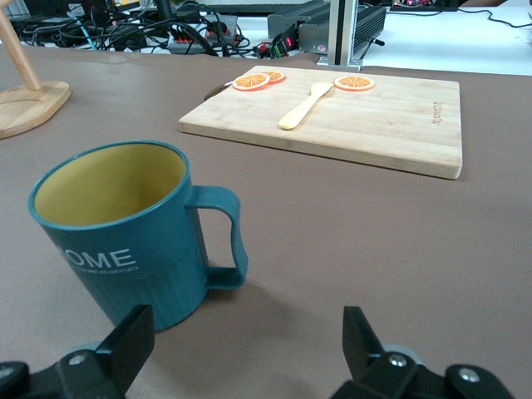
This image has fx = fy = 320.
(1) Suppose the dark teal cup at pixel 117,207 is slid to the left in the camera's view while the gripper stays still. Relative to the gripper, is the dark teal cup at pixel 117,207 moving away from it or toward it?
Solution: away from it
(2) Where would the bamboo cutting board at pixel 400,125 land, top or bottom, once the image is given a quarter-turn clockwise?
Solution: bottom
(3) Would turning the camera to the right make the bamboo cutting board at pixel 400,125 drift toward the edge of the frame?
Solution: no
